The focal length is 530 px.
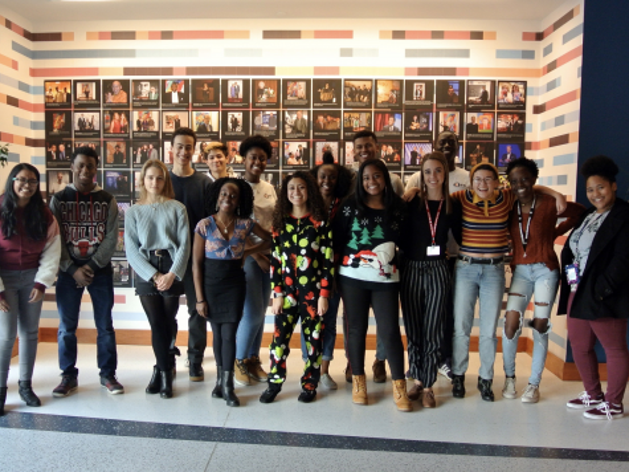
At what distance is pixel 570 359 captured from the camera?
4299 mm

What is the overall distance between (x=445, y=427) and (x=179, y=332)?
2766 millimetres

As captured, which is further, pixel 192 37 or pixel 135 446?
pixel 192 37

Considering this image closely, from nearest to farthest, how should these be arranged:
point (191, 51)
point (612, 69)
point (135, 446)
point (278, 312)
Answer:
point (135, 446) → point (278, 312) → point (612, 69) → point (191, 51)

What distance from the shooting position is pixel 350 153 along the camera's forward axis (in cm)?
501

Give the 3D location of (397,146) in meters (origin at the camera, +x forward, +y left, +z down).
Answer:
(5.00, -0.77, -0.83)

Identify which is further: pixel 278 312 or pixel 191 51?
pixel 191 51

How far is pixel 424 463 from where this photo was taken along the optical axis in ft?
9.35

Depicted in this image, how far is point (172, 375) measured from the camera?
3.77m

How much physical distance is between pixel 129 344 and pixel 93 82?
98.8 inches

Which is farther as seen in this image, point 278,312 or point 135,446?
point 278,312

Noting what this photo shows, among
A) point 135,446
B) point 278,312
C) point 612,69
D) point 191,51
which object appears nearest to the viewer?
point 135,446

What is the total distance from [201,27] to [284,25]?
29.9 inches

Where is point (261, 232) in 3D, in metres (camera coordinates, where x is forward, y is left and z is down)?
(3.64, 0.36, -0.02)

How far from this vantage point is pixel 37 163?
499 centimetres

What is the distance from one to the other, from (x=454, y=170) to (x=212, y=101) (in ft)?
7.55

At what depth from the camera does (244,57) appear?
4.92 metres

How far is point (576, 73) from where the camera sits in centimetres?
427

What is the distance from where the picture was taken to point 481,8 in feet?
15.3

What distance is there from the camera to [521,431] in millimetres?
3305

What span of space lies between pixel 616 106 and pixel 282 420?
3398 mm

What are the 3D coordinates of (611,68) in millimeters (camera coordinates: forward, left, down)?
(4170, -2250, -1274)

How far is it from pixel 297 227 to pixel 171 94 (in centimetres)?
232
